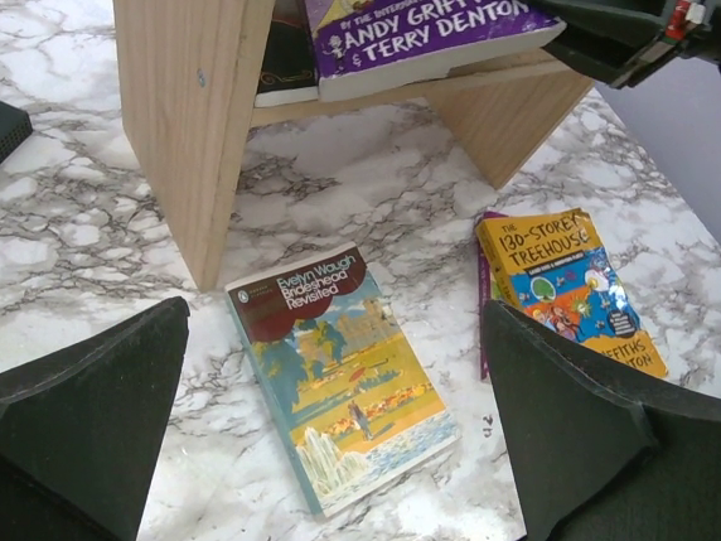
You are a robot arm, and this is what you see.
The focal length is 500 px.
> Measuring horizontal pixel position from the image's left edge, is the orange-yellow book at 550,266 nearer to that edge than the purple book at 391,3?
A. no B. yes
A
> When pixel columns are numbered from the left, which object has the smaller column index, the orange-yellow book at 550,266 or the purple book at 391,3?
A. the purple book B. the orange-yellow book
A
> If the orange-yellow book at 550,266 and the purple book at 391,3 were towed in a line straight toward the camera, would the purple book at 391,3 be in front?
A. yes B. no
A
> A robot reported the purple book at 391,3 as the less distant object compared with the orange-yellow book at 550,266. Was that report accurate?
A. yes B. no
A
